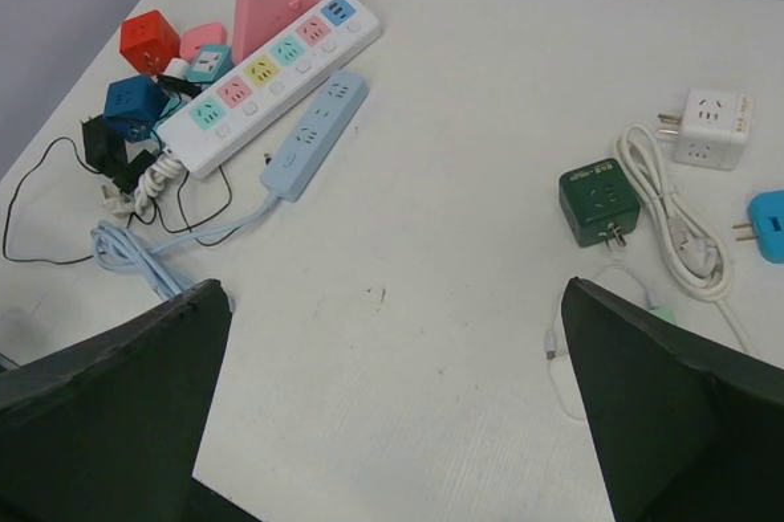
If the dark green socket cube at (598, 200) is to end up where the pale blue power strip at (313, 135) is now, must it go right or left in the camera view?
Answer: left
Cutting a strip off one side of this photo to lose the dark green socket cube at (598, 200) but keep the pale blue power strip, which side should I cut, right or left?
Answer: right
